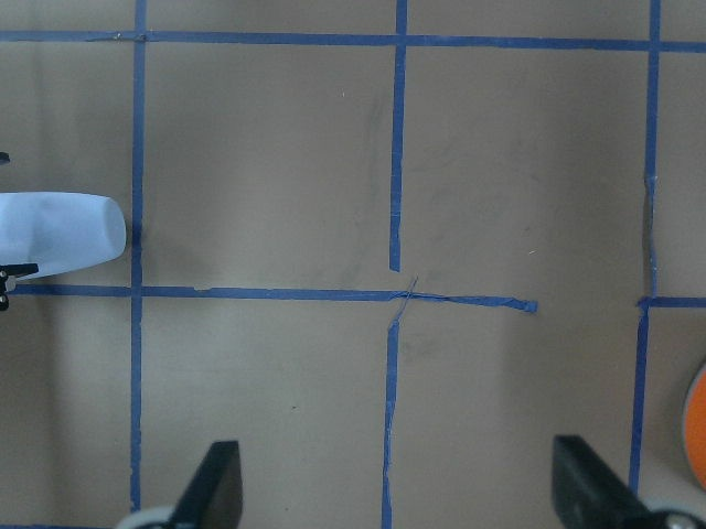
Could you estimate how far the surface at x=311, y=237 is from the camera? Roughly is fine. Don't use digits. Forty-eight centimetres
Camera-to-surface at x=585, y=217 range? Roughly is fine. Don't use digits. Forty-eight centimetres
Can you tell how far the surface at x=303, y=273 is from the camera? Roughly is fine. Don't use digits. Forty-eight centimetres
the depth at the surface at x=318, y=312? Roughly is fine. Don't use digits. Forty-nine centimetres
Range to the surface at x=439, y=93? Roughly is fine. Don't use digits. Forty-eight centimetres
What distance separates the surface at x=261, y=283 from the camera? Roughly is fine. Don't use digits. Forty-nine centimetres
